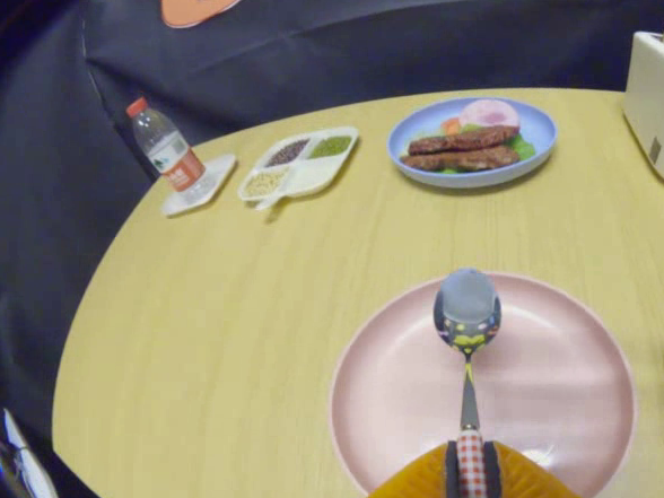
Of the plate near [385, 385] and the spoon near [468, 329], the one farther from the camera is the plate.
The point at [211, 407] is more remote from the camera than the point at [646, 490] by 186 millimetres.
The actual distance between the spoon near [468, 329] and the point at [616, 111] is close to 506 millimetres.
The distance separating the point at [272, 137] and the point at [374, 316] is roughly 503 millimetres.
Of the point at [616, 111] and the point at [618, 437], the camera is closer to the point at [618, 437].
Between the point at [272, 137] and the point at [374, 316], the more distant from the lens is the point at [272, 137].
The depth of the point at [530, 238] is 284 millimetres.
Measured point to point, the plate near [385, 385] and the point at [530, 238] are 190 millimetres apart.
